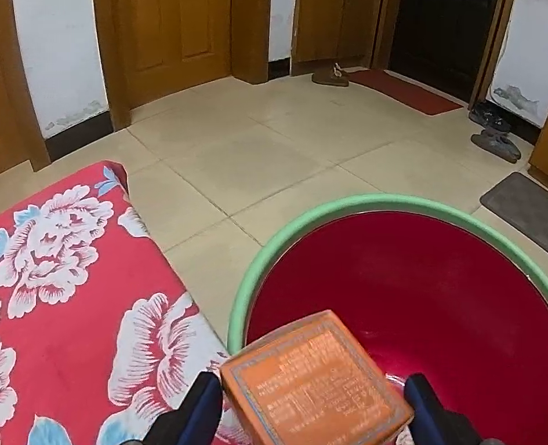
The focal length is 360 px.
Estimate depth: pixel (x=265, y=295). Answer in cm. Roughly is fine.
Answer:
About 24 cm.
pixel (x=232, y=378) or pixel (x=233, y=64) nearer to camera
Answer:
Pixel (x=232, y=378) sits closer.
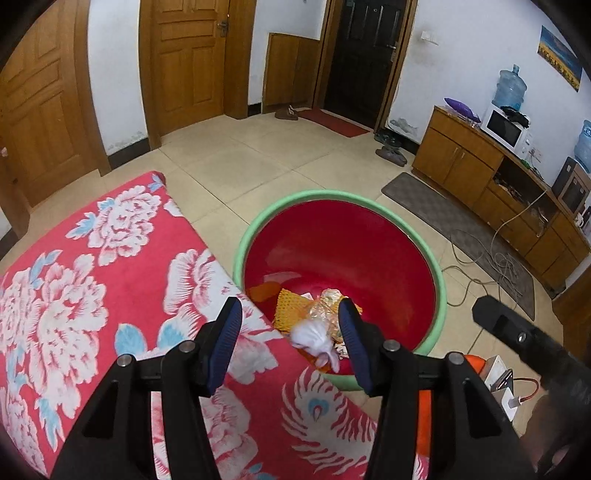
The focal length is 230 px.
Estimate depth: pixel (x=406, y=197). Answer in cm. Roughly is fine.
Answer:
About 131 cm.
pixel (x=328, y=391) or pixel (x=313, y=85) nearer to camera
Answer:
Pixel (x=328, y=391) sits closer.
